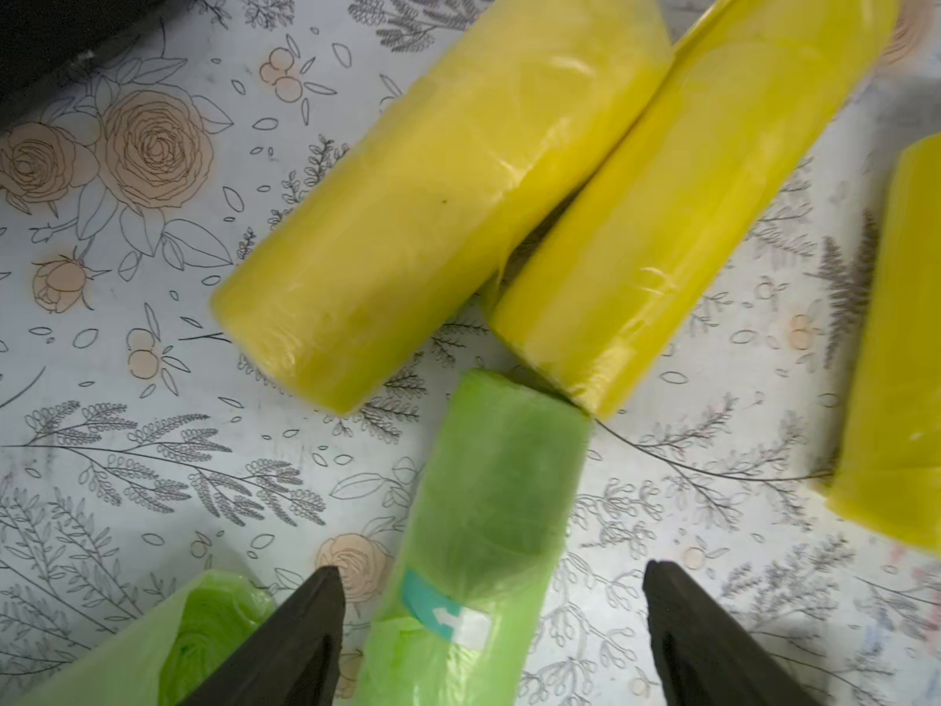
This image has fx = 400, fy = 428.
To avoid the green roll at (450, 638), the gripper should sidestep right.
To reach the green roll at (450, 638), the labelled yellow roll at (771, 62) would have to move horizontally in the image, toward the left.
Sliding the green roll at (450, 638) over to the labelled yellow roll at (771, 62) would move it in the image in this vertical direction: up.
